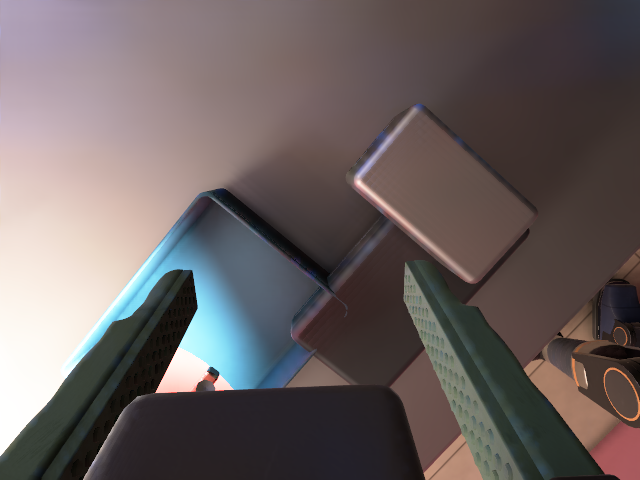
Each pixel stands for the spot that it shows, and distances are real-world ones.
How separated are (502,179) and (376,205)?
7.3 centimetres

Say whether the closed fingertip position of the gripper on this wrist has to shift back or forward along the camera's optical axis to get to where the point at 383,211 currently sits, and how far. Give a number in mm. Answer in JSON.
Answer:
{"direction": "forward", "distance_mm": 87}

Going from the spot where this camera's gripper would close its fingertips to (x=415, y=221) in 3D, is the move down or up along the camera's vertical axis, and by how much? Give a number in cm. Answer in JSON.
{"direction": "up", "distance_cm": 2.8}

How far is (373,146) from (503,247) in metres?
0.10

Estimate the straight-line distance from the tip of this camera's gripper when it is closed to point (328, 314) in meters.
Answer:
0.16

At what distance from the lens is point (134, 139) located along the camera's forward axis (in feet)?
1.16

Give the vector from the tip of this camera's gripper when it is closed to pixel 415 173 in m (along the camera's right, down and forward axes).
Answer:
(0.062, -0.055, 0.076)

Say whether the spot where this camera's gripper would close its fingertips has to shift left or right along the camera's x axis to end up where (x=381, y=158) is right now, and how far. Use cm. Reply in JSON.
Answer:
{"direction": "right", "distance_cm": 4.2}

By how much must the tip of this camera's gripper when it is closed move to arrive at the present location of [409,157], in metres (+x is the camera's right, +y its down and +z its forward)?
(0.058, -0.064, 0.074)

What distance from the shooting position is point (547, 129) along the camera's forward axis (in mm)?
360

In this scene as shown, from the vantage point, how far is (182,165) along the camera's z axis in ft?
1.17

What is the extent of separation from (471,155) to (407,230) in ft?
0.18

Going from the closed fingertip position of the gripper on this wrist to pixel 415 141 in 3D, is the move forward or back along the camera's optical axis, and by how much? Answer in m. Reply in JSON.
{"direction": "forward", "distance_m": 0.073}

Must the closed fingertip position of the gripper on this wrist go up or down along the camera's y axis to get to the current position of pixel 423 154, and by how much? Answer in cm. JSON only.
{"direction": "up", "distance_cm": 6.6}

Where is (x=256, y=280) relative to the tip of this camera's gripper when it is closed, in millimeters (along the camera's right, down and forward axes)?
(-47, 18, 204)

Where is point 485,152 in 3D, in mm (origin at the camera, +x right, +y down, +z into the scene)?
(139, -74, 361)

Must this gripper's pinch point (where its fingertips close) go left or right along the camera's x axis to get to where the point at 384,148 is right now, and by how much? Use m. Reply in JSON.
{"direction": "right", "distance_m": 0.044}

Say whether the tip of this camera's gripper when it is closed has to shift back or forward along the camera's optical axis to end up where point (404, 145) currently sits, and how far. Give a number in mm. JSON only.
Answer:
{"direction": "forward", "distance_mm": 73}

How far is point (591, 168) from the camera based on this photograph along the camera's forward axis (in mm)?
366

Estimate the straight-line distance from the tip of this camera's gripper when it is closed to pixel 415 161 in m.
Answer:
0.12
